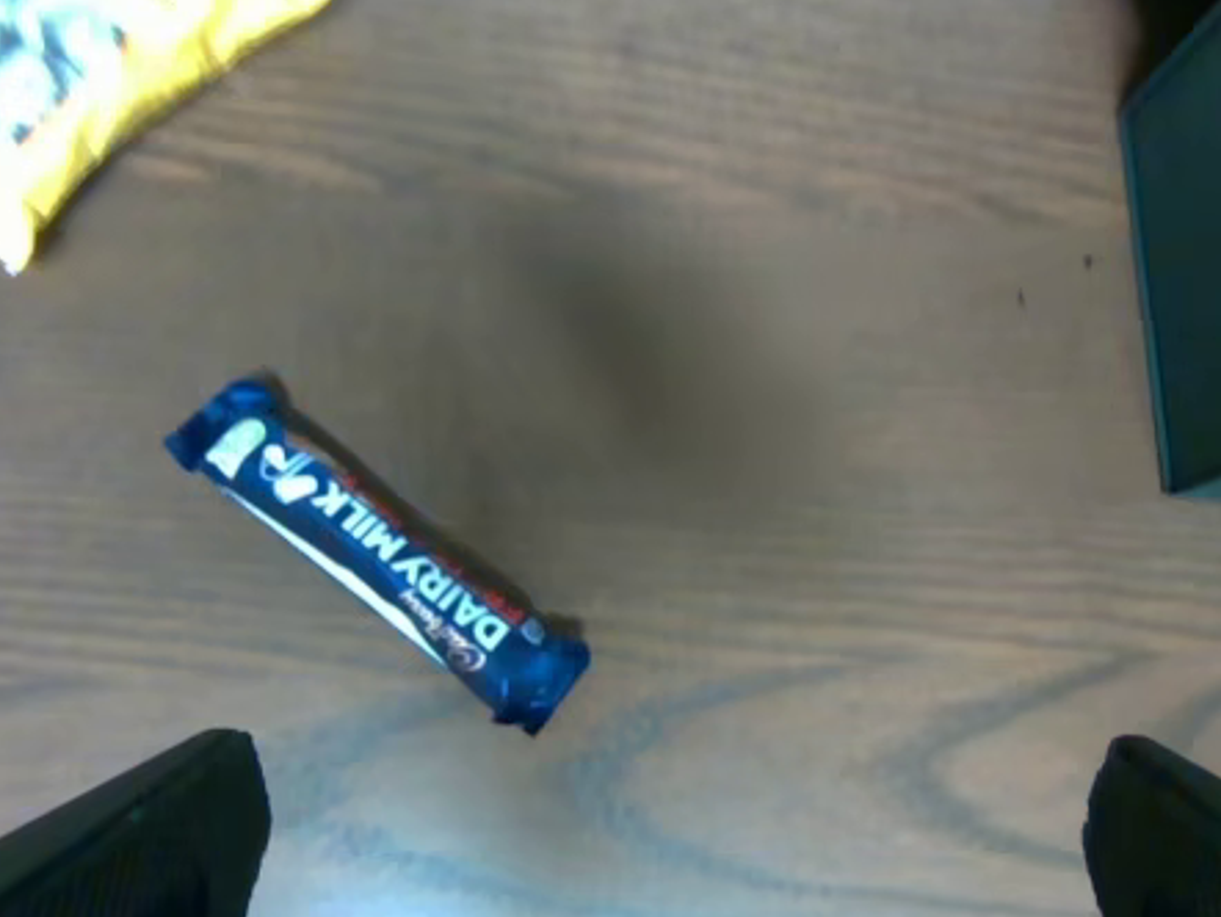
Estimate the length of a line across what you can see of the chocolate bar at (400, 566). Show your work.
True span ≈ 14.5 cm
Endpoints: (206, 407), (561, 697)
Span in pixels = √((561 − 206)² + (697 − 407)²) = 458 px
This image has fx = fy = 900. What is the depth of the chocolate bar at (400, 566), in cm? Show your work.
Depth = focal length × true span ÷ span in pixels = 900 × 14.5 ÷ 458 = 28.5 cm
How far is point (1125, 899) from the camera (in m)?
0.09
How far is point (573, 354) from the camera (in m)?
0.33
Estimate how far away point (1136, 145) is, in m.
0.39
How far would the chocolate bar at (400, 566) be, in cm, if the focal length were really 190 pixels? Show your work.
Depth = focal length × true span ÷ span in pixels = 190 × 14.5 ÷ 458 = 6.0 cm
